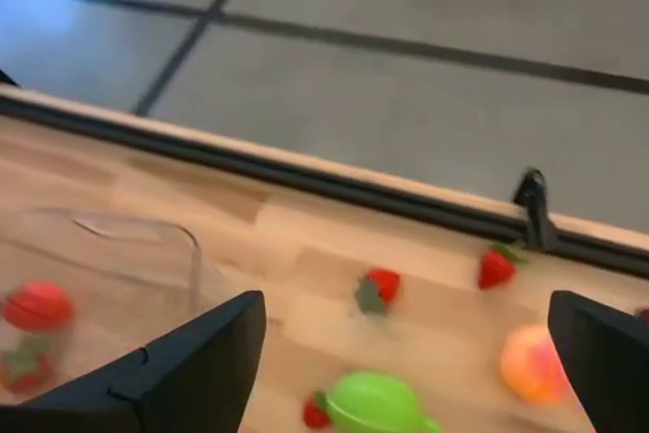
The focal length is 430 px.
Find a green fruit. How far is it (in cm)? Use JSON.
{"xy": [373, 409], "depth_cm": 30.3}
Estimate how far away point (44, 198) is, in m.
0.46
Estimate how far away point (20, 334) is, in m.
0.39
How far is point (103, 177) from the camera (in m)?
0.46
